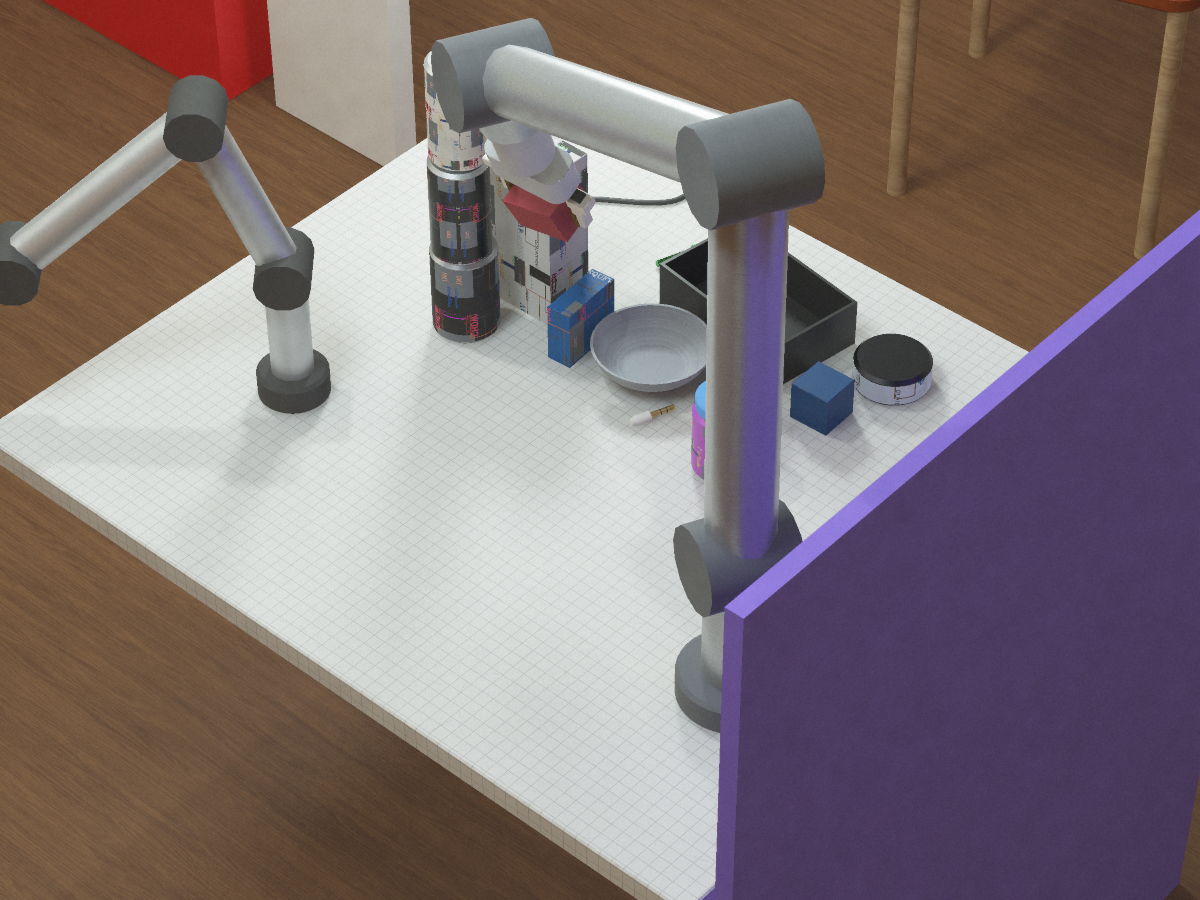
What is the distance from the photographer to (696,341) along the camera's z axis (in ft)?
11.355

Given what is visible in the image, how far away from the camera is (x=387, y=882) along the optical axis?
149.81 inches

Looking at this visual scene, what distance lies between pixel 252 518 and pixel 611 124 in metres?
0.703

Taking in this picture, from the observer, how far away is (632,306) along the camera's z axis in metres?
3.476

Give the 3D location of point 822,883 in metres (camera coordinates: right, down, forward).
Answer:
(0.205, 0.399, 2.960)

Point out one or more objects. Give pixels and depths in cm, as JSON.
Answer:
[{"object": "can", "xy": [459, 214], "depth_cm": 336.0}, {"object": "plug", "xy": [649, 415], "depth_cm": 338.5}]

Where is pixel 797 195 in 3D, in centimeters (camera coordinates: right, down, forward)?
(16.4, -21.1, 266.6)

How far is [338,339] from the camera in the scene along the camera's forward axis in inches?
137.51

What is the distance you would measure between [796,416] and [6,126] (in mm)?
1931

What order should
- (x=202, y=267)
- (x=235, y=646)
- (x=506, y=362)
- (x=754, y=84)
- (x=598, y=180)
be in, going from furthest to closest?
(x=754, y=84) > (x=202, y=267) > (x=235, y=646) > (x=598, y=180) > (x=506, y=362)

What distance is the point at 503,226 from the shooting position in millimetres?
3468

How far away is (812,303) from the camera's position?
350.9 cm

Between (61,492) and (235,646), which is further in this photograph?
(235,646)

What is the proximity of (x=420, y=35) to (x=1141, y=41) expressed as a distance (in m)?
1.136

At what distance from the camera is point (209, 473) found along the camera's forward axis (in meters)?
3.336

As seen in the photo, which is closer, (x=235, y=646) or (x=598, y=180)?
(x=598, y=180)

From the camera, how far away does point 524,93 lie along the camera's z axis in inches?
115.27

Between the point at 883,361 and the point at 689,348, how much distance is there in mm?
212
